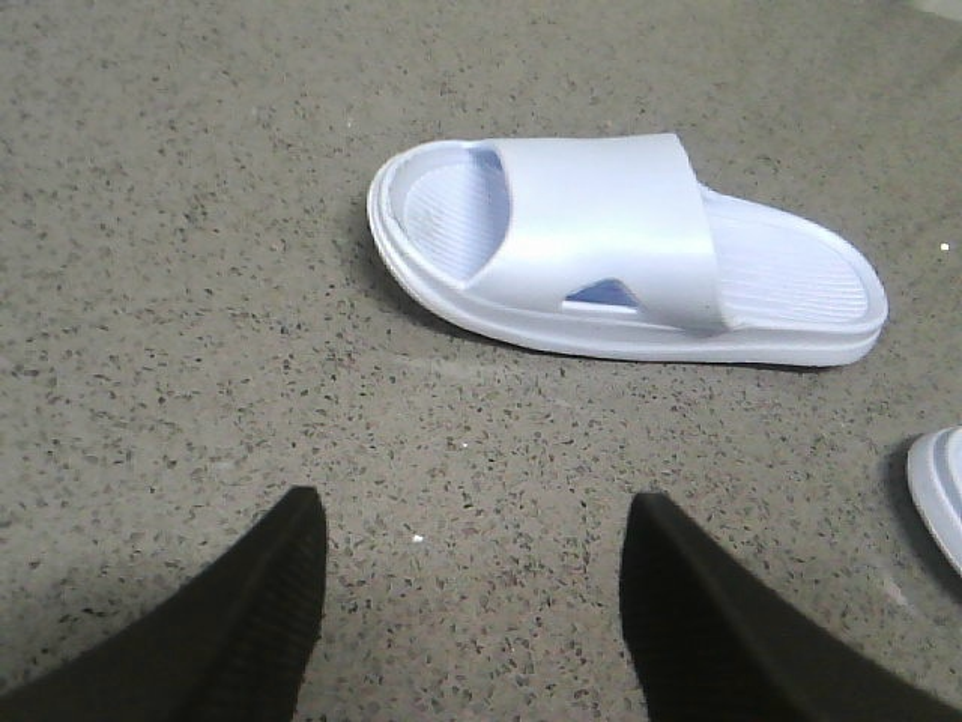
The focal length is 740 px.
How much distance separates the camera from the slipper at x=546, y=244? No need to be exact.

It's 10 inches away.

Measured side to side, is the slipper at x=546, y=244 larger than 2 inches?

Yes.

